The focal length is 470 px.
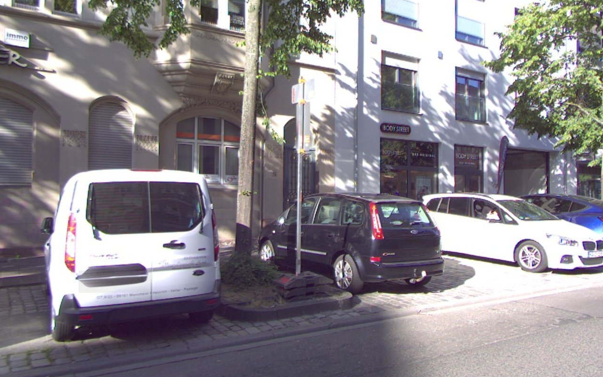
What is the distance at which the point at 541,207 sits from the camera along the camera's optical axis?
443 inches

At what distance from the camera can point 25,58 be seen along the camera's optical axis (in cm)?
1019

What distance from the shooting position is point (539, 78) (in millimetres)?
16027

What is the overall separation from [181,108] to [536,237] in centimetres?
893

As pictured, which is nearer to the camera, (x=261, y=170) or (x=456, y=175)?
(x=261, y=170)

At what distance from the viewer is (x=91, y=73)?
10.9m

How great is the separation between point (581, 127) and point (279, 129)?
9.93 metres

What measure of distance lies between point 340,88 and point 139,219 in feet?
37.1

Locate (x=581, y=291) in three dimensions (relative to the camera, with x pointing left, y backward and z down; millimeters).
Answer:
(-4452, -7649, 1577)

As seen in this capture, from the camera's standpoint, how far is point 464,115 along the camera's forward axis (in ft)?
61.6

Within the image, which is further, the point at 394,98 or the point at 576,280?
the point at 394,98

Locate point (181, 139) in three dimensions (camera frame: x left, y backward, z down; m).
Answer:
(3.31, -12.62, -1.29)

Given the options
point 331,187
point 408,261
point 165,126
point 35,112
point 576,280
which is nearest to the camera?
point 408,261

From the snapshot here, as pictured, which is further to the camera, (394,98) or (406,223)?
(394,98)

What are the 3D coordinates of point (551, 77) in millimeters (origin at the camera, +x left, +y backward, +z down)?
(-8331, -15950, -3572)

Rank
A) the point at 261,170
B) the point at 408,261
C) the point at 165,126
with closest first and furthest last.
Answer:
the point at 408,261
the point at 165,126
the point at 261,170

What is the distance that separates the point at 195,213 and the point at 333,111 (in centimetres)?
1040

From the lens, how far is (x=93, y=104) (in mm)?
11191

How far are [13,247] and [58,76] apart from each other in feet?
12.7

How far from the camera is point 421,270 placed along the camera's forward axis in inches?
282

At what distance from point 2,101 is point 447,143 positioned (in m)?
14.5

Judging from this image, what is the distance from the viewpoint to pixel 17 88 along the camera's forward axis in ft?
33.4

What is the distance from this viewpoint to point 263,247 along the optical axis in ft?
32.1
